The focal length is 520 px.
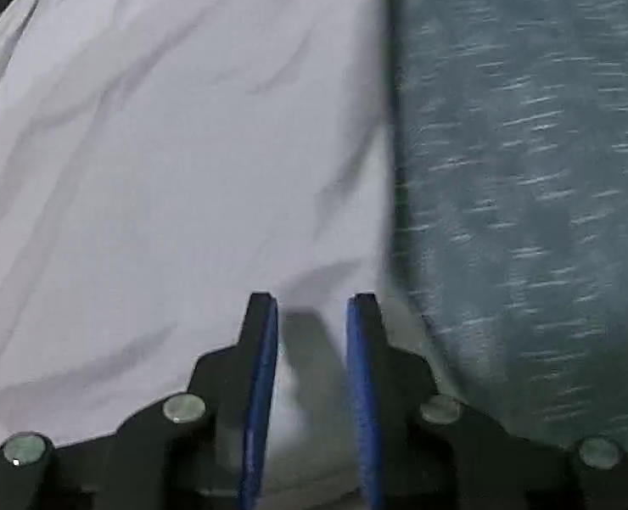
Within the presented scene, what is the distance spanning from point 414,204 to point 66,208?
0.116 metres

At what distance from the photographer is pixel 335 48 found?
166 mm

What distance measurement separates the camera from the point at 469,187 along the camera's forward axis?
16.2 cm

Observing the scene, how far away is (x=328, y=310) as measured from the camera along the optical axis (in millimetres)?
136

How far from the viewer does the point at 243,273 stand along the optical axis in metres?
0.144

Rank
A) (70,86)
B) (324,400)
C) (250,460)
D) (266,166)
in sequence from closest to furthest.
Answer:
(250,460), (324,400), (266,166), (70,86)

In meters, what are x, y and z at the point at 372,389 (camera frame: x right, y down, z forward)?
(0.010, 0.024, 0.090)

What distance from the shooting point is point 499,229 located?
0.155m

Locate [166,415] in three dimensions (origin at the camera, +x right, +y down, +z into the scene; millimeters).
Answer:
(-24, 27, 80)

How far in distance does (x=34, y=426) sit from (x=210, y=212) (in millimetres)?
88

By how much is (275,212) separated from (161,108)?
6.0 cm

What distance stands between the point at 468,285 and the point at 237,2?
0.132 m

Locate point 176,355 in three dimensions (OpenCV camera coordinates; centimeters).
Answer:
(-3.8, 2.8, 13.9)

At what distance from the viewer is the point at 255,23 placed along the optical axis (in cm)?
17.5

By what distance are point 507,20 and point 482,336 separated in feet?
0.418

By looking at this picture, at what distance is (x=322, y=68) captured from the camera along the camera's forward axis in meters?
0.163

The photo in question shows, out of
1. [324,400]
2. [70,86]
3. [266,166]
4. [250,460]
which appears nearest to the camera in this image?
[250,460]

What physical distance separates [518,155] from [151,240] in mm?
122

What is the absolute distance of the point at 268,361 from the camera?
0.337 feet

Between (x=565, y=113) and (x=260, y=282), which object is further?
(x=565, y=113)

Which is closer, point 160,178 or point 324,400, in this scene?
point 324,400

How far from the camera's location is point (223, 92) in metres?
0.166

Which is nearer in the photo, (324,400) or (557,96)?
(324,400)
